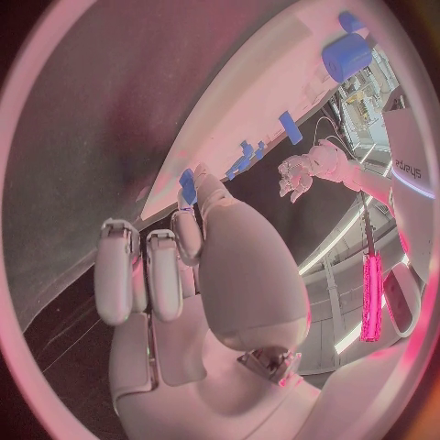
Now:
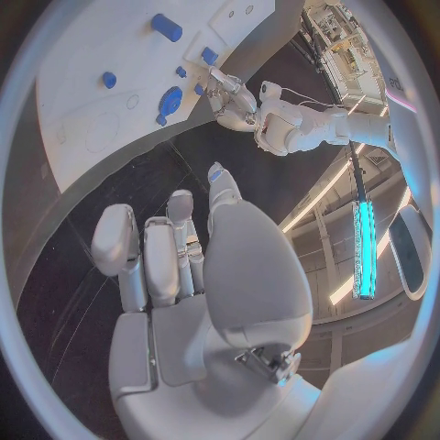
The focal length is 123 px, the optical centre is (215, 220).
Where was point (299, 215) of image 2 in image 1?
[309, 264]
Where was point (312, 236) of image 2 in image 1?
[319, 285]
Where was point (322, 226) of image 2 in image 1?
[330, 276]
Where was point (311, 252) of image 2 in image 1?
[318, 302]
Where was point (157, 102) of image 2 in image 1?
[234, 160]
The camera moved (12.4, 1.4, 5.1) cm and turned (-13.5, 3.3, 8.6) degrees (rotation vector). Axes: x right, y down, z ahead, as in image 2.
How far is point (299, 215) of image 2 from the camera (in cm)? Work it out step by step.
Same point in image 1: (309, 264)
Lens distortion: too large to triangulate
Depth by eye ≈ 205.5 cm
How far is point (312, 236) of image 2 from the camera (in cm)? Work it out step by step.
Same point in image 1: (319, 285)
Lens distortion: too large to triangulate
Depth by eye ≈ 217.0 cm
